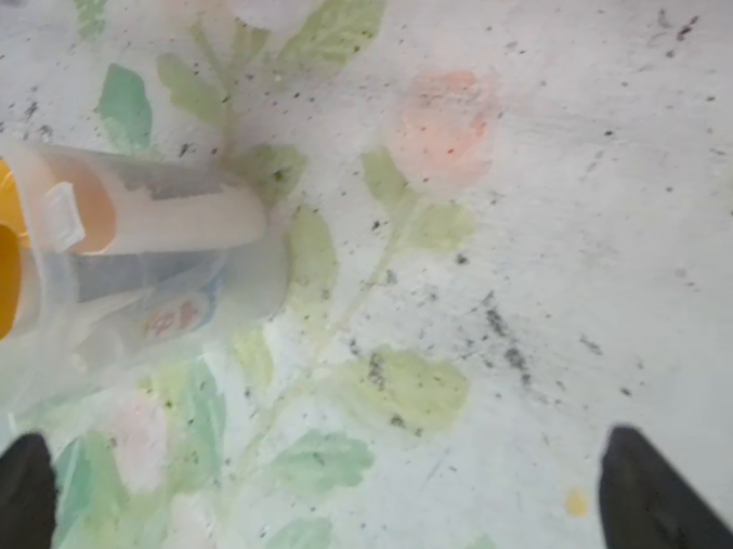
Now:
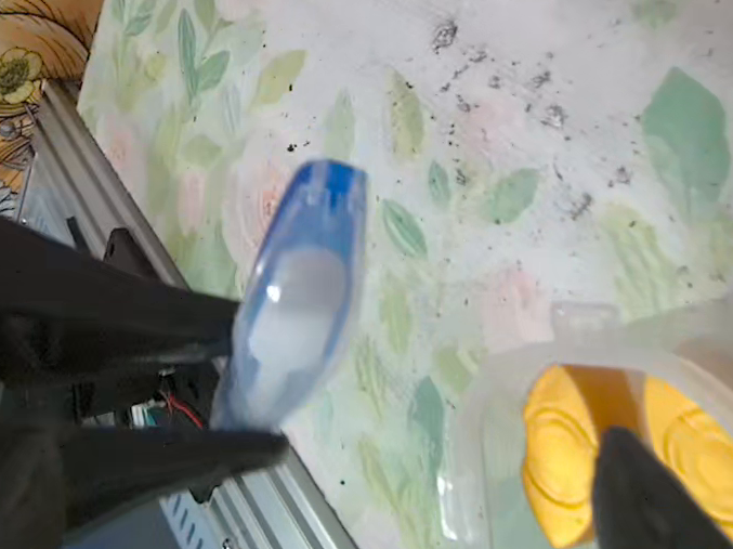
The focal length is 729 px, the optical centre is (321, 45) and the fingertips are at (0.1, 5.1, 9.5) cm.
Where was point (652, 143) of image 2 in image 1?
[107, 123]
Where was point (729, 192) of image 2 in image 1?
[155, 135]
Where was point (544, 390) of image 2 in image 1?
out of view
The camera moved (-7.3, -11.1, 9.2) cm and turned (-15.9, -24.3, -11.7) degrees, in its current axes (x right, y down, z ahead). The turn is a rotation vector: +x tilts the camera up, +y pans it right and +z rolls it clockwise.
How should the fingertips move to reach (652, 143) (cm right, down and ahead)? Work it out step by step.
In image 1: (107, 123)
Lens distortion: small
With the camera's turn undone = (107, 123) rotated by (15.9, 24.3, 11.7) degrees = (432, -94)
Parallax in y = -94 - 143 = -237 px
Pixels from centre = -94 - 45 = -139 px
Depth = (focal length * move down - pixels from centre * move ahead) / parallax = (729 * (-11.1) - (-139) * 9.2) / (-237) = (-8091.9 - (-1278.8)) / (-237) = -6813.1 / (-237) = 28.7 cm
Right of the camera: about 13.1 cm
Down from the camera: about 3.6 cm
From the fingertips = (right, down, depth) - fingertips = (13.1, 3.6, 28.7) - (0.1, 5.1, 9.5) = (13.0, -1.5, 19.2) cm
Would closing now pinch that exact spot? no
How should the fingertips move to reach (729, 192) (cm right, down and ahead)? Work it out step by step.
In image 1: (155, 135)
Lens distortion: small
With the camera's turn undone = (155, 135) rotated by (15.9, 24.3, 11.7) degrees = (475, -74)
Parallax in y = -74 - 192 = -266 px
Pixels from centre = -74 - 45 = -119 px
Depth = (focal length * move down - pixels from centre * move ahead) / parallax = (729 * (-11.1) - (-119) * 9.2) / (-266) = (-8091.9 - (-1094.8)) / (-266) = -6997.1 / (-266) = 26.3 cm
Right of the camera: about 14.7 cm
Down from the camera: about 4.9 cm
From the fingertips = (right, down, depth) - fingertips = (14.7, 4.9, 26.3) - (0.1, 5.1, 9.5) = (14.6, -0.2, 16.8) cm
Would closing now pinch that exact spot? no
